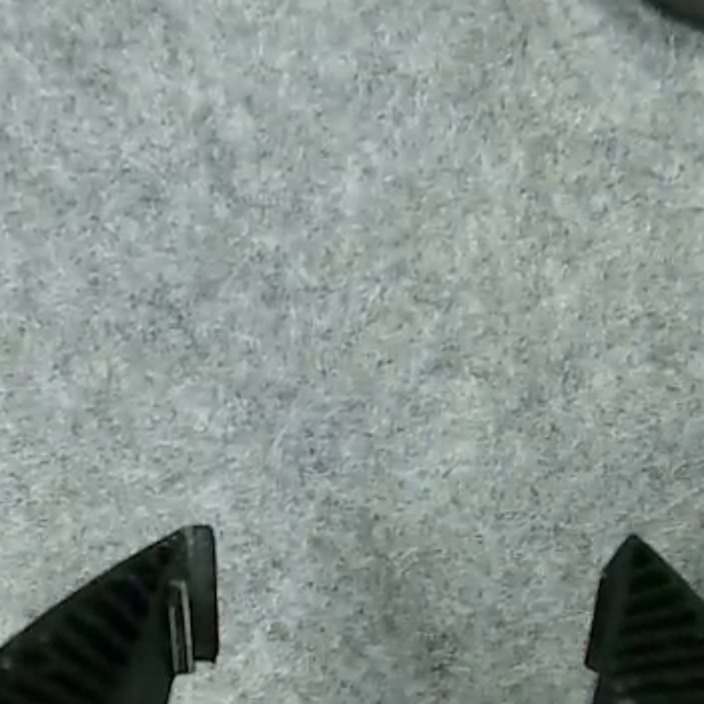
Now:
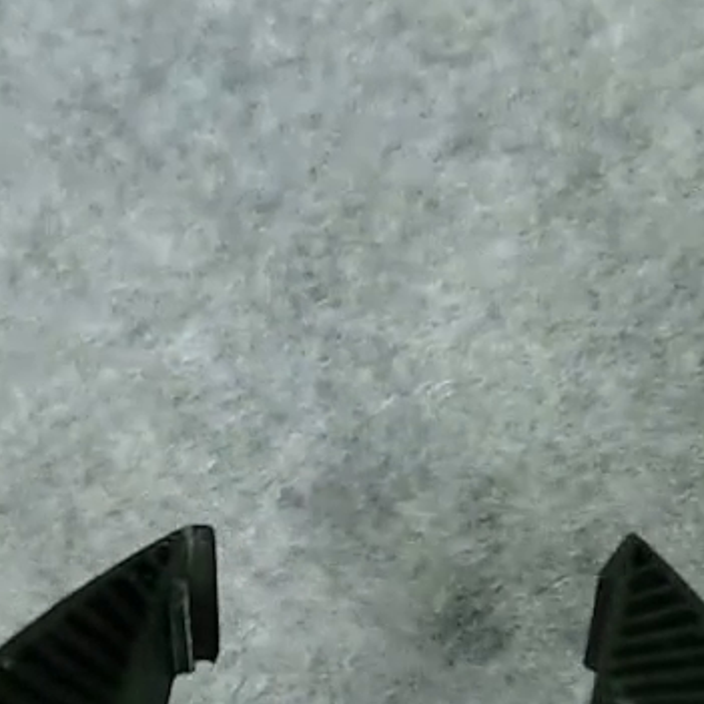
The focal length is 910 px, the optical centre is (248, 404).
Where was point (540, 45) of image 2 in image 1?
[507, 300]
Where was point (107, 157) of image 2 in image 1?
[167, 341]
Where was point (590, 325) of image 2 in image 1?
[532, 517]
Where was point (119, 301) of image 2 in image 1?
[159, 453]
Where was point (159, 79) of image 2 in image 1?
[216, 289]
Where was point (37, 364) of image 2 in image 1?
[84, 496]
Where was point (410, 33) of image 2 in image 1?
[410, 280]
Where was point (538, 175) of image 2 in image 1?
[499, 395]
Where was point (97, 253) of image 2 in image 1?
[147, 413]
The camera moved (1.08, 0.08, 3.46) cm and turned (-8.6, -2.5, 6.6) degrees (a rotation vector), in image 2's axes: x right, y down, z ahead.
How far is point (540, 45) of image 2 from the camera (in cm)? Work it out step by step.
Match in image 1: (507, 300)
Lens distortion: small
Without the rotation = (507, 300) rotated by (8.6, 2.5, -6.6) degrees = (537, 123)
Disparity in y = 123 - 45 = 78 px
Pixels from centre = 123 - 404 = -281 px
Depth = (focal length · move down - pixels from centre · move ahead) / disparity = (910 · 0.08 - (-281) · 3.46) / 78 = (72.8 - (-972.26)) / 78 = 1045.06 / 78 = 13.4 cm
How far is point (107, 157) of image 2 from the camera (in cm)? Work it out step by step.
Match in image 1: (167, 341)
Lens distortion: small
Without the rotation = (167, 341) rotated by (8.6, 2.5, -6.6) degrees = (191, 210)
Disparity in x = 191 - 107 = 84 px
Pixels from centre = 191 - 248 = -57 px
Depth = (focal length · move right - pixels from centre · move ahead) / disparity = (910 · 1.08 - (-57) · 3.46) / 84 = (982.8 - (-197.22)) / 84 = 1180.02 / 84 = 14.0 cm
